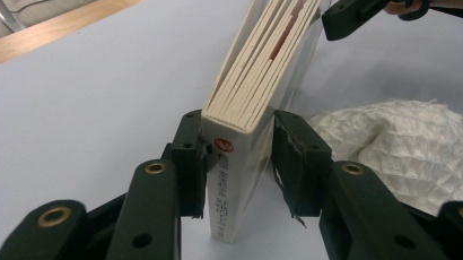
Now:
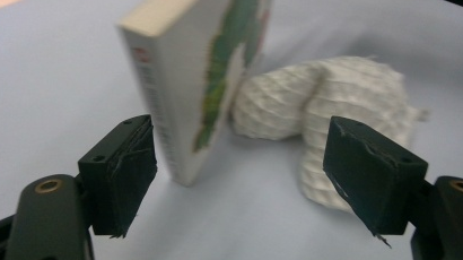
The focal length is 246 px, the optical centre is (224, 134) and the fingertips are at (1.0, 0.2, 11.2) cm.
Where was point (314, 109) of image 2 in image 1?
[371, 163]
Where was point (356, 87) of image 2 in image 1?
[421, 140]
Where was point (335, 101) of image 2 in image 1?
[399, 156]
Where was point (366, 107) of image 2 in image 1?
[432, 161]
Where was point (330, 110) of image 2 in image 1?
[392, 166]
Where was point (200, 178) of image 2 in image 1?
[240, 235]
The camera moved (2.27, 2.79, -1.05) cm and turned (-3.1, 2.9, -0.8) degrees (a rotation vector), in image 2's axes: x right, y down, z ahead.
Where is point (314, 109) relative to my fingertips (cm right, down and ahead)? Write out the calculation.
Same point in image 1: (371, 163)
Lens distortion: small
With the camera's turn undone = (371, 163) rotated by (3.1, -2.9, 0.8) degrees = (354, 151)
Shift in y = 151 - 109 = 42 px
Pixels from centre = 151 - 134 = 17 px
Depth = (focal length × move down - pixels from centre × move ahead) / shift = (246 × 2.79 - 17 × (-1.05)) / 42 = (686.34 - (-17.85)) / 42 = 704.19 / 42 = 16.8 cm
Right of the camera = (x - centre x) × depth / focal length = (314 - 224) × 16.8 / 246 = 6.1 cm
Down from the camera = (y - centre y) × depth / focal length = (109 - 134) × 16.8 / 246 = -1.7 cm
From the fingertips = (right, down, depth) - fingertips = (6.1, -1.7, 16.8) - (1.0, 0.2, 11.2) = (5.1, -1.9, 5.6) cm
Between the fingers? no
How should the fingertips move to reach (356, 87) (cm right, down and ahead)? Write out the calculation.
Same point in image 1: (421, 140)
Lens distortion: small
With the camera's turn undone = (421, 140) rotated by (3.1, -2.9, 0.8) degrees = (401, 129)
Shift in x = 401 - 356 = 45 px
Pixels from centre = 401 - 224 = 177 px
Depth = (focal length × move right - pixels from centre × move ahead) / shift = (246 × 2.27 - 177 × (-1.05)) / 45 = (558.42 - (-185.85)) / 45 = 744.27 / 45 = 16.5 cm
Right of the camera = (x - centre x) × depth / focal length = (356 - 224) × 16.5 / 246 = 8.9 cm
Down from the camera = (y - centre y) × depth / focal length = (87 - 134) × 16.5 / 246 = -3.2 cm
From the fingertips = (right, down, depth) - fingertips = (8.9, -3.2, 16.5) - (1.0, 0.2, 11.2) = (7.9, -3.4, 5.3) cm
Between the fingers? no
